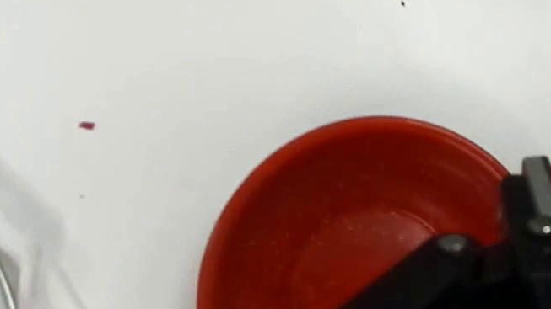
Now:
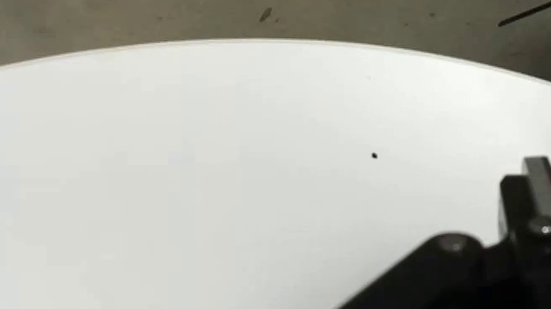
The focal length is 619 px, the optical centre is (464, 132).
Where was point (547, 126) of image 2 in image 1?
[533, 4]
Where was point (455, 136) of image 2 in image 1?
[465, 2]
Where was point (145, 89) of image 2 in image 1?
out of view
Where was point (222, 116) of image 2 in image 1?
out of view
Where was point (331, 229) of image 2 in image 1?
[369, 54]
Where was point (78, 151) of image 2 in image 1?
out of view
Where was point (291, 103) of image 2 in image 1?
out of view
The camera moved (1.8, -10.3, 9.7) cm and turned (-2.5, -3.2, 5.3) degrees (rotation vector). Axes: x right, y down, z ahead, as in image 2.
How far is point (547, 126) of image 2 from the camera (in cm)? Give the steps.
Same point in image 1: (533, 4)
Lens distortion: small
With the camera's turn undone = (533, 4) rotated by (2.5, 3.2, -5.3) degrees = (555, -33)
Shift in y = -33 - 126 = -159 px
Pixels from centre = -33 - 132 = -165 px
Depth = (focal length * move down - pixels from centre * move ahead) / shift = (619 * (-10.3) - (-165) * 9.7) / (-159) = (-6375.7 - (-1600.5)) / (-159) = -4775.2 / (-159) = 30.0 cm
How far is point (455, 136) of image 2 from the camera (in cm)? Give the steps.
Same point in image 1: (465, 2)
Lens distortion: small
With the camera's turn undone = (465, 2) rotated by (2.5, 3.2, -5.3) degrees = (486, -28)
Shift in y = -28 - 136 = -164 px
Pixels from centre = -28 - 132 = -160 px
Depth = (focal length * move down - pixels from centre * move ahead) / shift = (619 * (-10.3) - (-160) * 9.7) / (-164) = (-6375.7 - (-1552)) / (-164) = -4823.7 / (-164) = 29.4 cm
